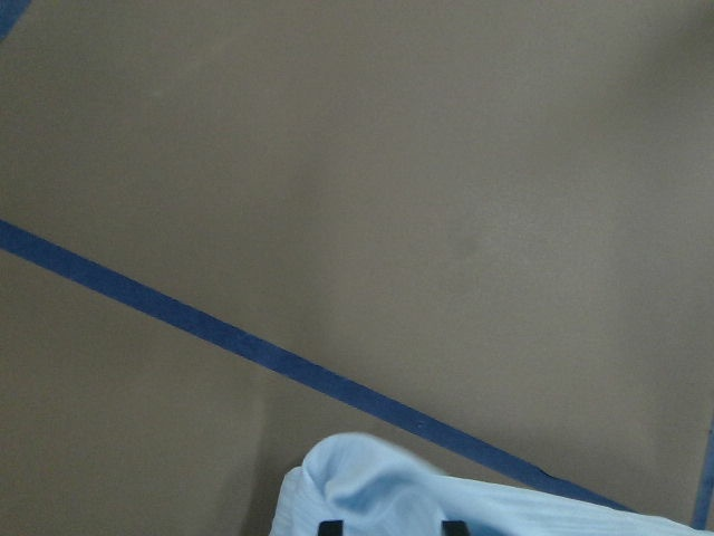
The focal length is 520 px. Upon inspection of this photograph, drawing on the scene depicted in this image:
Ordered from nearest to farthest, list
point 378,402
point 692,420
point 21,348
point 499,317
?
point 21,348, point 378,402, point 499,317, point 692,420

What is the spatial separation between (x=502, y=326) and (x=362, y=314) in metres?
0.07

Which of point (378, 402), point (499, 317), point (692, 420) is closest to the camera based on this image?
point (378, 402)

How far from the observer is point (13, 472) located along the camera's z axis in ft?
0.62

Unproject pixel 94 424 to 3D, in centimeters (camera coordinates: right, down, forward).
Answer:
(-10.0, 5.9, 19.8)

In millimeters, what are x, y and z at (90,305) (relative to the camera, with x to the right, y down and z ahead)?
(-105, 13, 203)

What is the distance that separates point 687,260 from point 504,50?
0.15 meters

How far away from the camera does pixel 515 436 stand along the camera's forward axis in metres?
0.24

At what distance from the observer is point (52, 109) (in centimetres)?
21.0

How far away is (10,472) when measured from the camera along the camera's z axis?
18.8 cm

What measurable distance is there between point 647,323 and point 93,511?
27.3 centimetres

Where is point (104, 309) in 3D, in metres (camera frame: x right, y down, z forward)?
(-0.100, 0.015, 0.204)

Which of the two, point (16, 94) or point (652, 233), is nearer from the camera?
point (16, 94)

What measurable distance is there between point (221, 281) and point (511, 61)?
7.55 inches

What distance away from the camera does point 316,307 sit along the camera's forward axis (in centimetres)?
22.7

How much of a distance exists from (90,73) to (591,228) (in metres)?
0.25

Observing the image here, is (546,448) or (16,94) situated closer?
(16,94)

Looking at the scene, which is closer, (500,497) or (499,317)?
(500,497)

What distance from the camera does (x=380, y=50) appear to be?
0.26m

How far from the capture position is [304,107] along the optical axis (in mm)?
241

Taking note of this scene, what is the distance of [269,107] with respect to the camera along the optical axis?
0.774 feet

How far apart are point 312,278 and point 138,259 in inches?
2.83

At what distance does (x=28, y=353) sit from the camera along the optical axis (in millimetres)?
195
